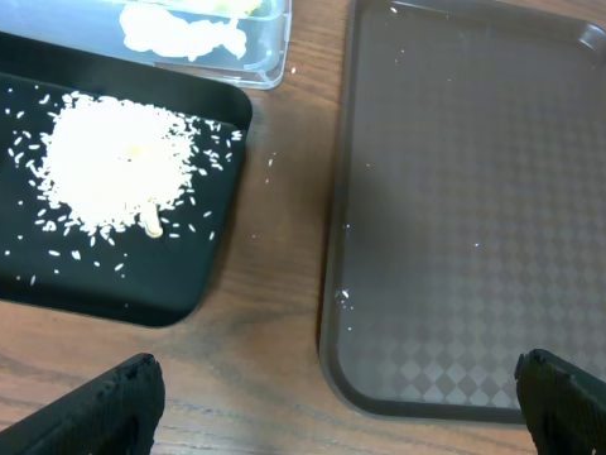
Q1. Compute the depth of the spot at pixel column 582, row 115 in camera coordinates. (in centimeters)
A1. Approximately 38.5 cm

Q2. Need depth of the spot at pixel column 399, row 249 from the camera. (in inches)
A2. Approximately 12.8 in

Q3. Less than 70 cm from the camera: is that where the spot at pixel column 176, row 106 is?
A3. Yes

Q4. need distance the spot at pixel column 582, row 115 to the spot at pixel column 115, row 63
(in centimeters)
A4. Approximately 42.8 cm

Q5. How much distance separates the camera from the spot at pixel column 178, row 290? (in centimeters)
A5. Approximately 30.2 cm

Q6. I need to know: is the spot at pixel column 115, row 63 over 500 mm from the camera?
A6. No

